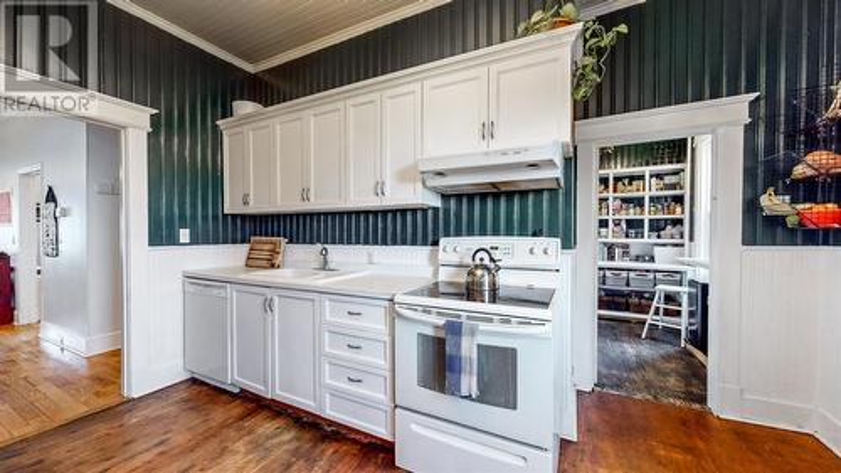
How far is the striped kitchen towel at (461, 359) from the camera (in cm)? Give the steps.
Edges: (460, 320), (463, 397)
True size ≈ 35.5 cm
Apparent size = √((463 − 460)² + (397 − 320)²) = 77 px
Focal length ≈ 350 px
Distance from the camera = focal length × true size / apparent size = 350 × 35.5 / 77 = 161.4 cm
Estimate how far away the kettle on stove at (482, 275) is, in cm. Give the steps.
Edges: (484, 247), (480, 302)
True size ≈ 29.5 cm
Apparent size = √((484 − 480)² + (302 − 247)²) = 55 px
Distance from the camera = focal length × true size / apparent size = 350 × 29.5 / 55 = 187.7 cm
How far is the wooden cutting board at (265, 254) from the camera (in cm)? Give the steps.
Edges: (247, 252), (284, 252)
True size ≈ 34.0 cm
Apparent size = 284 − 247 = 37 px
Distance from the camera = focal length × true size / apparent size = 350 × 34.0 / 37 = 321.6 cm
